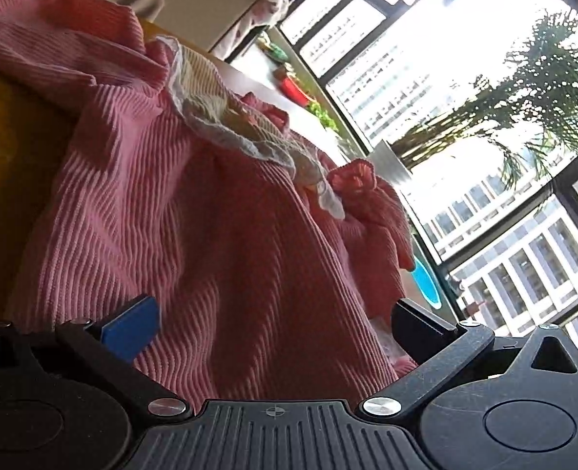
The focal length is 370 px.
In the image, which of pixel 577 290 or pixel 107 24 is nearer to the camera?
pixel 107 24

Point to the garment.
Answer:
[200,243]

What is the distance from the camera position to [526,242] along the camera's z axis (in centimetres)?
185.2

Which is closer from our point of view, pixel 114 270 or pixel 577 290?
pixel 114 270

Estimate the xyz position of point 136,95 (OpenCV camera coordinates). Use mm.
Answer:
(-92, -84, 196)

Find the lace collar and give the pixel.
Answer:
(234, 129)

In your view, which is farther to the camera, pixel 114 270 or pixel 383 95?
pixel 383 95

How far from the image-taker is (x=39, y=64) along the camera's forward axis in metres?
0.16

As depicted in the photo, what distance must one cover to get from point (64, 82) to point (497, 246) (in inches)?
90.09

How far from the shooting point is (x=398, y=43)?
263.2 centimetres

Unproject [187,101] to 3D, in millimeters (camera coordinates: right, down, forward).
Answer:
(-71, -93, 238)

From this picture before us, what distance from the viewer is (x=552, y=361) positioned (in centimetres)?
7.1

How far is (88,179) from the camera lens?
14.5cm

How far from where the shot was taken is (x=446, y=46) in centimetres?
223.8

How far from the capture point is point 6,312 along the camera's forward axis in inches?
3.87

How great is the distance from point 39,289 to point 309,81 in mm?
3243

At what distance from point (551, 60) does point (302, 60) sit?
2.31 meters

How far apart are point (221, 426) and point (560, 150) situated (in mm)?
2329

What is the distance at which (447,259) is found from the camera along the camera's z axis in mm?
2141
